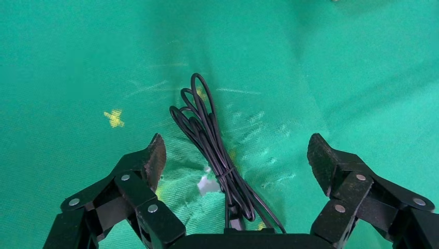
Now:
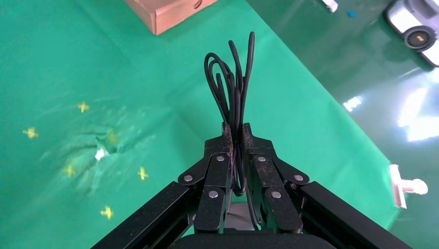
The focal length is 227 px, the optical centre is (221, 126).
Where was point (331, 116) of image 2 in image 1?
out of view
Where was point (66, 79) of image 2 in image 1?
[185, 40]
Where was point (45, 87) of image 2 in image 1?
[151, 45]
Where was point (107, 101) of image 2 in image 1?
[237, 95]
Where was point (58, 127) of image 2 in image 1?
[156, 120]
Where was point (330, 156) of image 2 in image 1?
out of view
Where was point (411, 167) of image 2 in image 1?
out of view
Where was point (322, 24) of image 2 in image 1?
out of view
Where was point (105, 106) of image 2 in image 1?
[232, 103]
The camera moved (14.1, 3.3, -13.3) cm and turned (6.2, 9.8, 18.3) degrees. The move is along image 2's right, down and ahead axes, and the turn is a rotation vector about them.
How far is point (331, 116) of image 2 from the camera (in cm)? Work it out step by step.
Match in image 1: out of view, so can't triangulate
Estimated depth ≈ 44.8 cm
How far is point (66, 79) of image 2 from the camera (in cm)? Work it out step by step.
Match in image 1: (185, 40)
Lens distortion: small
With the camera's turn undone = (185, 40) rotated by (-6.2, -9.8, -18.3) degrees = (124, 85)
Shift in x = 124 − 66 = 58 px
Pixels from centre = 124 − 221 = -97 px
Depth = (focal length × move right − pixels from centre × move ahead) ÷ shift = (227 × 14.1 − (-97) × (-13.3)) ÷ 58 = (3200.7 − 1290.1) ÷ 58 = 1910.6 ÷ 58 = 32.9 cm
